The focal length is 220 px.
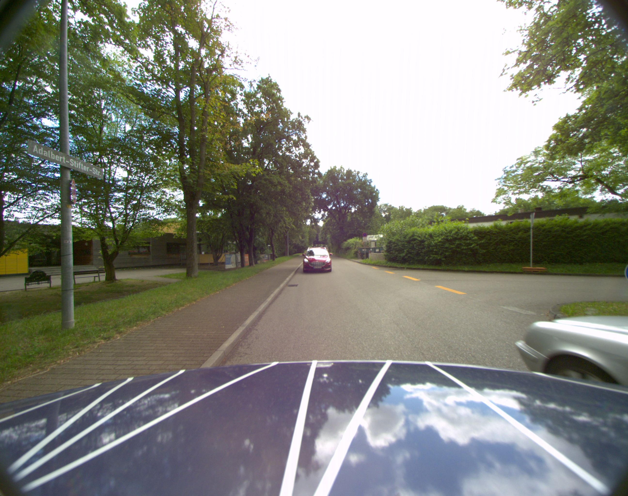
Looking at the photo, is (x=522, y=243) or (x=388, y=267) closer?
(x=522, y=243)

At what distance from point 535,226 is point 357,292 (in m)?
11.4

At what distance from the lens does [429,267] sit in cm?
1475

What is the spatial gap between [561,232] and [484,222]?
415 inches

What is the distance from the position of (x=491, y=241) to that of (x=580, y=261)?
379cm

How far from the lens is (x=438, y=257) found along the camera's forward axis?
14.0m

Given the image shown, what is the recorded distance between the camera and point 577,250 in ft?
37.0

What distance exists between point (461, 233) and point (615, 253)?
6452 millimetres

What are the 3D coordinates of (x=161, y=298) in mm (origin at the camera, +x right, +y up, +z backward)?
(-4502, -1419, -6444)

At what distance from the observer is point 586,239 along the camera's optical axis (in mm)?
11137

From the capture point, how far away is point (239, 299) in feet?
22.3

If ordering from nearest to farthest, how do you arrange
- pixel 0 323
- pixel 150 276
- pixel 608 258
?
pixel 0 323
pixel 608 258
pixel 150 276

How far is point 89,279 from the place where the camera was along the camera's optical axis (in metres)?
16.6

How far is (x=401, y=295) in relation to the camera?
300 inches

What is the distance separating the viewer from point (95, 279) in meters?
15.1

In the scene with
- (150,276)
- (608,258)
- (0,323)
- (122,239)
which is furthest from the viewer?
(150,276)

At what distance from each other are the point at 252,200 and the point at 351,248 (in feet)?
73.6

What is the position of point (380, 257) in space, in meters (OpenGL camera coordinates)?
(5.72, -0.60, -19.40)

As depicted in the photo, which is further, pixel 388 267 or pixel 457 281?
pixel 388 267

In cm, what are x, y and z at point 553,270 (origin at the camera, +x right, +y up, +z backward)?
(1232, -105, -1141)

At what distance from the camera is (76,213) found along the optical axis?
37.5ft

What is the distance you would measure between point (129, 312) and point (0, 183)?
7209mm
